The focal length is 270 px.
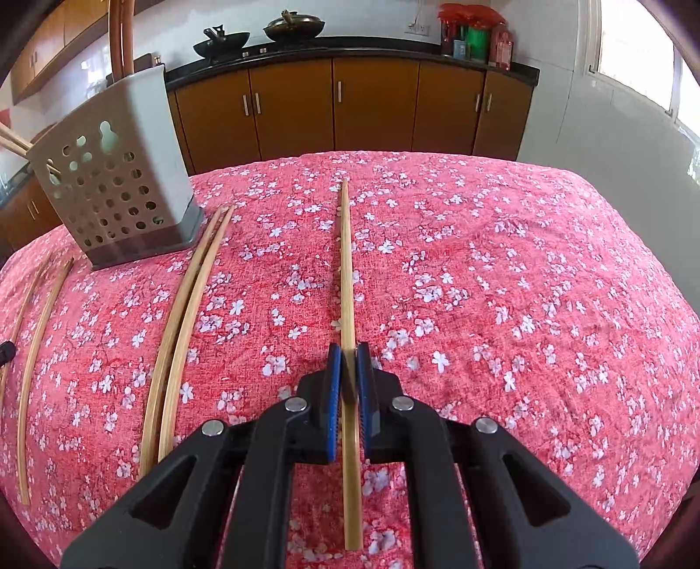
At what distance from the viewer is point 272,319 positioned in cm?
14.6

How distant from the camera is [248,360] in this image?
128mm

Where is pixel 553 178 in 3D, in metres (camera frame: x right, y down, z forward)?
(0.311, -0.163, 0.302)

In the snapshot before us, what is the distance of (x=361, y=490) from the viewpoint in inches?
3.46

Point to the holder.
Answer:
[118, 188]

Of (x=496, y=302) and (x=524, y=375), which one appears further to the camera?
(x=496, y=302)

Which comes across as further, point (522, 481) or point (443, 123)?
point (443, 123)

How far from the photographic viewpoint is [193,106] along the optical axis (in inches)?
36.51

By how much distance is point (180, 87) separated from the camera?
2.717 feet

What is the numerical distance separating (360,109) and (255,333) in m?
1.32

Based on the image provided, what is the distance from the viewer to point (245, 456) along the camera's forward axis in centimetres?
6.4

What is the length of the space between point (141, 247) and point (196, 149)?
1294mm

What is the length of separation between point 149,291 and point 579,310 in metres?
0.32

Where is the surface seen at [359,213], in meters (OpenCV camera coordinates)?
(0.008, -0.058, 0.213)

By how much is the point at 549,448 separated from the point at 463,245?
0.496ft

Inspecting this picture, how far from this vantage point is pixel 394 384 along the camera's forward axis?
0.299 feet

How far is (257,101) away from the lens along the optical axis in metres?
1.00
